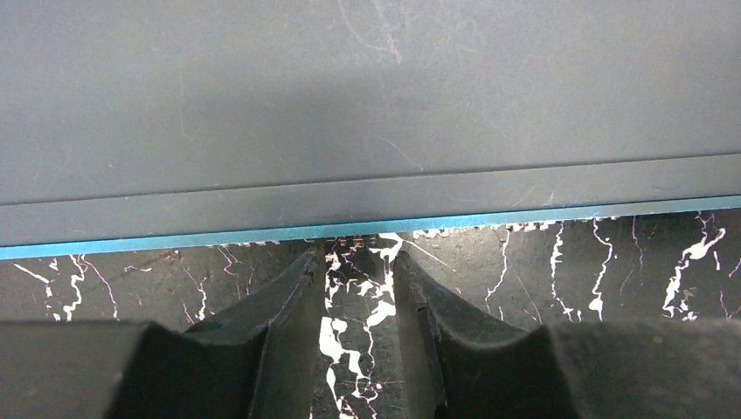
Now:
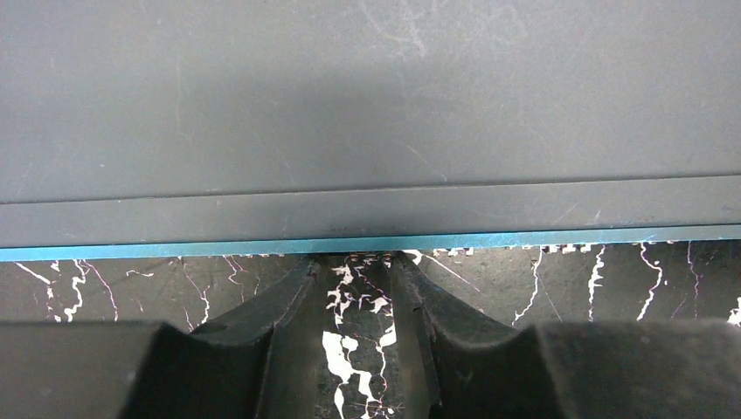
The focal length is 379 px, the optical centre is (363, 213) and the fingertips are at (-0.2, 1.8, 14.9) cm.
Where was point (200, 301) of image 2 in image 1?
[197, 293]
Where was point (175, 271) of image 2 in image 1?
[172, 264]
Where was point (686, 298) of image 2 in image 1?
[633, 270]
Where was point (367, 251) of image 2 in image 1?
[354, 235]
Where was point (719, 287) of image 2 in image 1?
[659, 258]
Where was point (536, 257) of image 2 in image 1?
[503, 238]
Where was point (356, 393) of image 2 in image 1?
[346, 371]
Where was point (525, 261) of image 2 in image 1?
[494, 242]
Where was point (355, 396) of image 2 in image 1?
[345, 374]
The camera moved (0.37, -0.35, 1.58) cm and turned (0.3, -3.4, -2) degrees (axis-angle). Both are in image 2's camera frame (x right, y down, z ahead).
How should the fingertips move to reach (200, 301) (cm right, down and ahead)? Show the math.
Match in image 1: (197, 293)
Lens distortion: small
Without the rotation = (197, 293) rotated by (-0.3, 3.4, 2) degrees = (220, 288)
Disparity in x = 220 - 200 = 20 px
Pixels from centre = 220 - 363 = -143 px
Depth = (focal length × move right - pixels from centre × move ahead) / disparity = (379 × 0.37 - (-143) × 1.58) / 20 = (140.23 - (-225.94)) / 20 = 366.17 / 20 = 18.3 cm
Right of the camera = (x - centre x) × depth / focal length = (200 - 363) × 18.3 / 379 = -7.9 cm
Down from the camera = (y - centre y) × depth / focal length = (301 - 213) × 18.3 / 379 = 4.2 cm
From the fingertips = (right, down, depth) - fingertips = (-7.9, 4.2, 18.3) - (-0.2, 1.8, 14.9) = (-7.7, 2.4, 3.4) cm
If I closed now, would that point be between the fingertips? no
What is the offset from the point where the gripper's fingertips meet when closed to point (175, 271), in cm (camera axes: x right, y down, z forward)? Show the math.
Match in image 1: (172, 264)
Lens distortion: small
Without the rotation = (172, 264) rotated by (-0.3, 3.4, 2) degrees = (198, 258)
Disparity in x = 198 - 175 = 23 px
Pixels from centre = 198 - 363 = -165 px
Depth = (focal length × move right - pixels from centre × move ahead) / disparity = (379 × 0.37 - (-165) × 1.58) / 23 = (140.23 - (-260.7)) / 23 = 400.93 / 23 = 17.4 cm
Right of the camera = (x - centre x) × depth / focal length = (175 - 363) × 17.4 / 379 = -8.6 cm
Down from the camera = (y - centre y) × depth / focal length = (271 - 213) × 17.4 / 379 = 2.7 cm
From the fingertips = (right, down, depth) - fingertips = (-8.6, 2.7, 17.4) - (-0.2, 1.8, 14.9) = (-8.4, 0.9, 2.5) cm
If I closed now, would that point be between the fingertips? no
